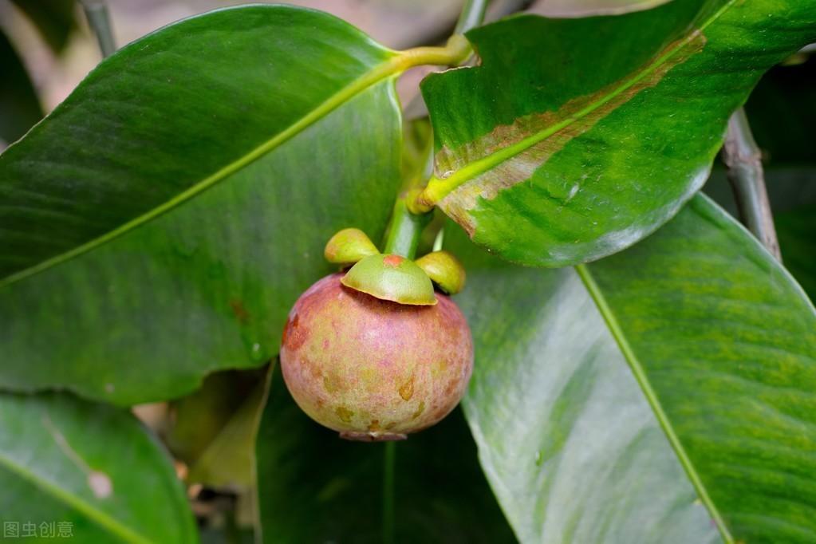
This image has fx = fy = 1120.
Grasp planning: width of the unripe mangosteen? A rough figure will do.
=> About 5 cm
